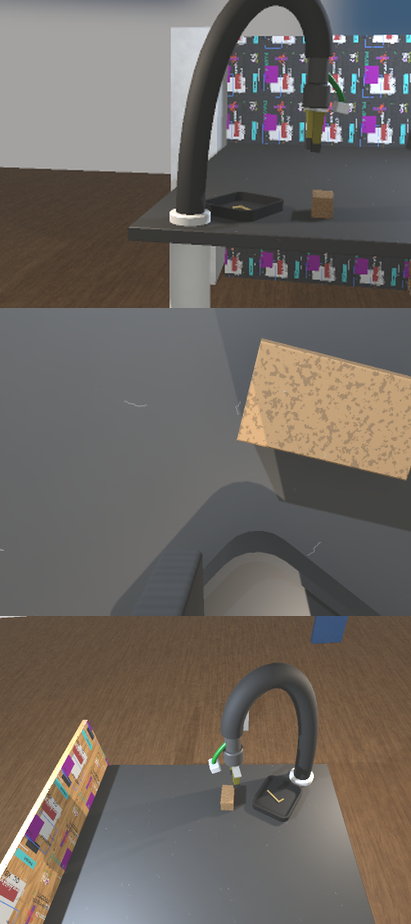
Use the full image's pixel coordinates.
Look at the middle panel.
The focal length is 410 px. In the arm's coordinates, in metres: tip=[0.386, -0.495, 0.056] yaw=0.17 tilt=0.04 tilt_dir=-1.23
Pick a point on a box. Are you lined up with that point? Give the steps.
Box: pixel (336, 410)
Spot straight below the gripper: (283, 435)
Gap right in the picture ≈ 0.022 m
Gap up in the picture ≈ 0.025 m
Picture right, in the arm's axes = (cos(yaw), sin(yaw)) = (cos(0.17), sin(0.17)) = (0.986, 0.169)
Picture up, in the arm's axes = (-sin(yaw), cos(yaw)) = (-0.169, 0.986)
Move = gap right * picture right + gap up * picture up = 0.022 * (0.986, 0.169) + 0.025 * (-0.169, 0.986) = (0.017, 0.028) m
Goal = tip + move = (0.386, -0.495) + (0.017, 0.028) = (0.403, -0.467) m
Distance to move = sqrt(0.017^2 + 0.028^2) = 0.033 m
Lined up (within 0.02 m)? 0.033 >= 0.02, so no
